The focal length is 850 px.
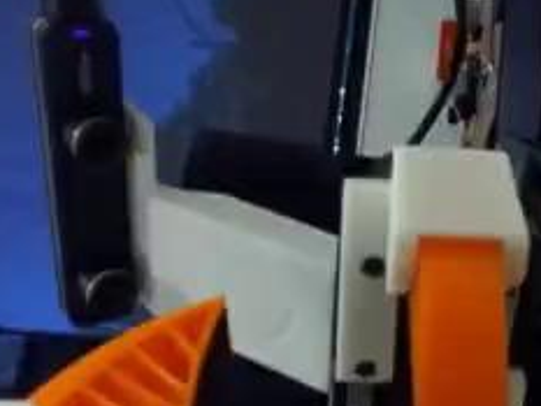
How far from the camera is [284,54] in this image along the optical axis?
2.462 metres

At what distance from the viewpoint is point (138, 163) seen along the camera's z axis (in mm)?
338

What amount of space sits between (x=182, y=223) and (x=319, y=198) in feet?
0.201

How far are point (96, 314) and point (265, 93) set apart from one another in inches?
82.96

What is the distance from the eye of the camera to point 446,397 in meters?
0.181

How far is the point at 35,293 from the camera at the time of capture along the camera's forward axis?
243.0 cm

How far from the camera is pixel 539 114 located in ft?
2.913

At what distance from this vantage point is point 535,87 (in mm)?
904

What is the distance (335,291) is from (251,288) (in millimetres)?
37

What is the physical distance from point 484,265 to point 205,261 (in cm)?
15.6

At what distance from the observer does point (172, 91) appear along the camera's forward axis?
250.6 cm

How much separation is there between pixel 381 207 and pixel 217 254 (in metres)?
0.091

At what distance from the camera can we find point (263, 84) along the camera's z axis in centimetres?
244.6

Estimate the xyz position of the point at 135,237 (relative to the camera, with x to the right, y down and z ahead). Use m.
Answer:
(-0.051, 0.014, 0.348)

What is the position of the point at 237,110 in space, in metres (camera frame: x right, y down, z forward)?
(-0.082, -0.255, 2.436)

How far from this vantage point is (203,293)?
0.334 m

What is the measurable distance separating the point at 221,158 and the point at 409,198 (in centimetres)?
16.2

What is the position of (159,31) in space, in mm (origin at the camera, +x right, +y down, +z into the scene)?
(-305, -487, 2574)
